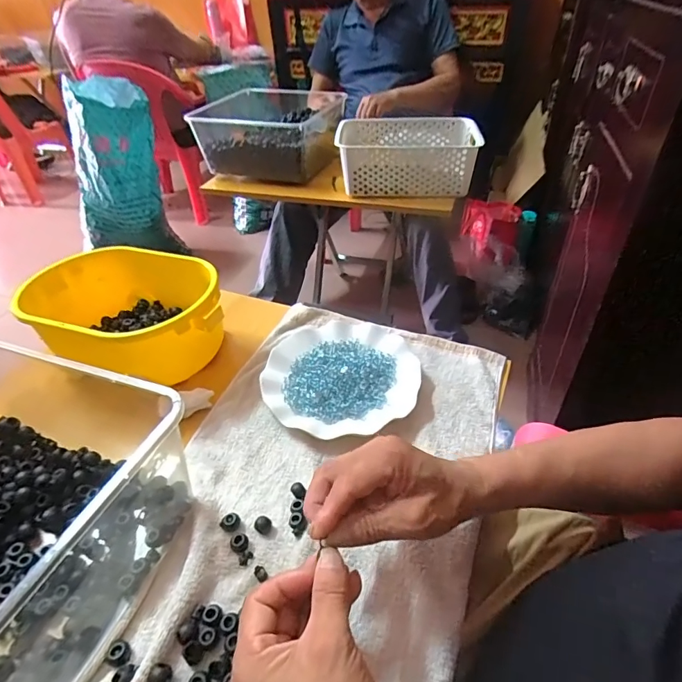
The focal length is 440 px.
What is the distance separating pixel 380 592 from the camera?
35.4cm

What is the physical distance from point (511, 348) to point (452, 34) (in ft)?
3.764

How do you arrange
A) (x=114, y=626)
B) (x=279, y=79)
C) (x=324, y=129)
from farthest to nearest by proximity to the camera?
(x=279, y=79)
(x=324, y=129)
(x=114, y=626)

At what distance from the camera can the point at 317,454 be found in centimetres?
45.4

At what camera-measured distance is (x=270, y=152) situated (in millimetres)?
1000

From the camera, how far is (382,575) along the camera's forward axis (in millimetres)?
363

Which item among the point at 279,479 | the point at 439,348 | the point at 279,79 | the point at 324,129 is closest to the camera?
the point at 279,479

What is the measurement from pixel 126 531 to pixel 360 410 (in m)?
0.246

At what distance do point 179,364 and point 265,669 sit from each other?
339 millimetres

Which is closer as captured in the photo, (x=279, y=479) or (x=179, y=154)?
(x=279, y=479)

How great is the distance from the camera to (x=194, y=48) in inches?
69.61

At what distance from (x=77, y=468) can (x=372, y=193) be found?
2.544 feet

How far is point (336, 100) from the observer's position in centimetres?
133.3

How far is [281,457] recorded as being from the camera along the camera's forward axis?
0.460 m

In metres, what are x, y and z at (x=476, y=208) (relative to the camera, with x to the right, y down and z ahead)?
(0.507, -0.488, 1.604)

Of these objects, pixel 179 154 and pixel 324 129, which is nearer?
pixel 324 129

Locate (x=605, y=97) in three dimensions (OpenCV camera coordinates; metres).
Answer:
(0.458, -0.420, 0.735)

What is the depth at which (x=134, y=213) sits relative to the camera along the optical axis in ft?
5.142

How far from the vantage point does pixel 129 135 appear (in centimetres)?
145.2

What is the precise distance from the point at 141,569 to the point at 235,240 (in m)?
1.827

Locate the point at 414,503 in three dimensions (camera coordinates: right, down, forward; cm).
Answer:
(5.2, 11.5, 30.2)

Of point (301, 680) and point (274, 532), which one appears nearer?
point (301, 680)

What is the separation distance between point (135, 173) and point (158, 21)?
582 millimetres
